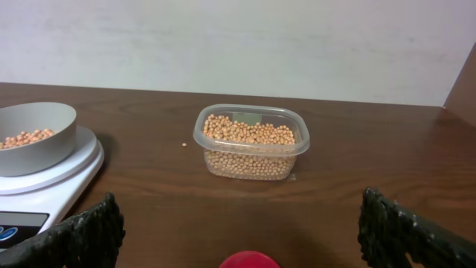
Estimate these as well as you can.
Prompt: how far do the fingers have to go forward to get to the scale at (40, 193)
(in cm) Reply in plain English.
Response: 15.1 cm more.

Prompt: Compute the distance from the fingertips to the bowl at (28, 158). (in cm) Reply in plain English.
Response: It measures 28.2 cm.

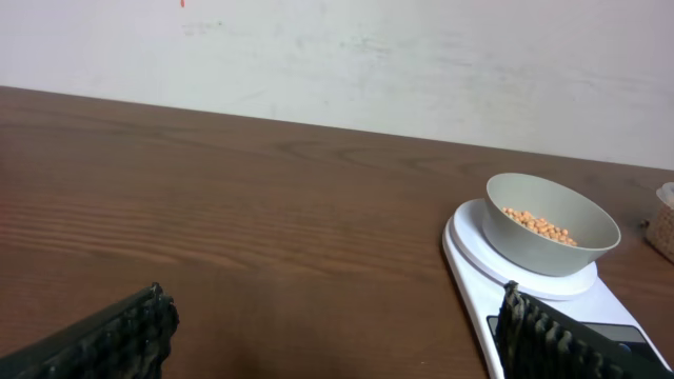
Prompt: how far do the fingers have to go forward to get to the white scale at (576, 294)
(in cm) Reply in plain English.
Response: 16.0 cm more.

